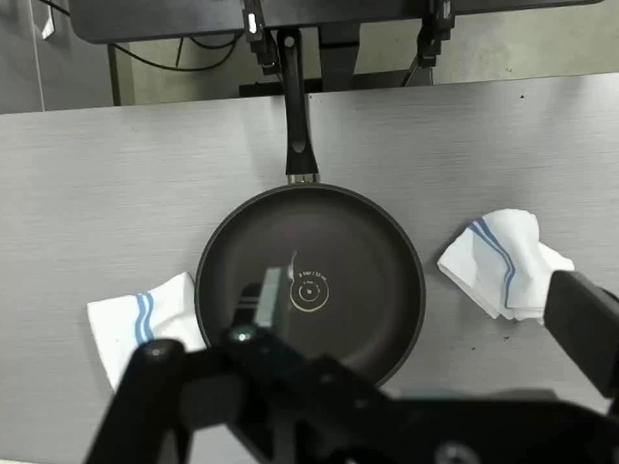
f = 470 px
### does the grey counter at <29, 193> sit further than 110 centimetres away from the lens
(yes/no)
no

